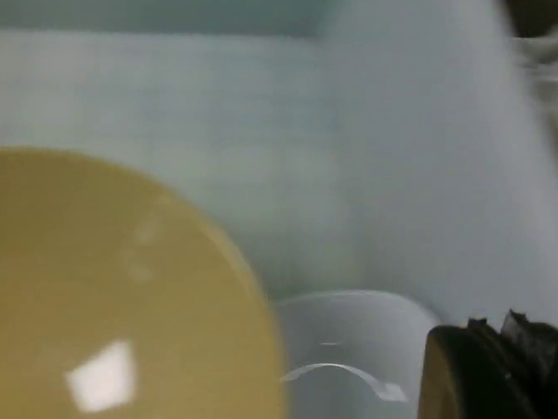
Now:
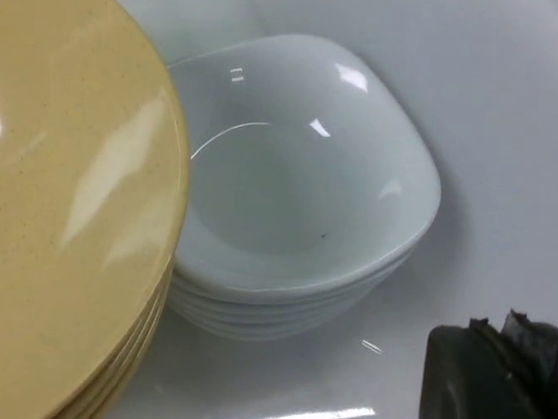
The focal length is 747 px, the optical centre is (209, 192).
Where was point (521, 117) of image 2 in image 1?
out of view
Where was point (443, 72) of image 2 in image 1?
hidden
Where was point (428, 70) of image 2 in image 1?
hidden
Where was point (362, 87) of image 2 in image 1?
hidden
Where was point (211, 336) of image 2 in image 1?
out of view
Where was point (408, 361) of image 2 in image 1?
out of view
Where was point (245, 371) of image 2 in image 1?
out of view
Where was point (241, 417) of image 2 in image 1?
out of view
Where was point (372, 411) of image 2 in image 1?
out of view
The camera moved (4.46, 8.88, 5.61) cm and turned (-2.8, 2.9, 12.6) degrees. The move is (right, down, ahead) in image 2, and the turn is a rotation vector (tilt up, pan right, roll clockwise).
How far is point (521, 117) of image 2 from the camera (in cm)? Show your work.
In image 1: out of view, so can't triangulate
Estimated depth ~ 28.3 cm
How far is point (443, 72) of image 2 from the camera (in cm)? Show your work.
In image 1: hidden, so can't triangulate
Estimated depth ~ 31.9 cm
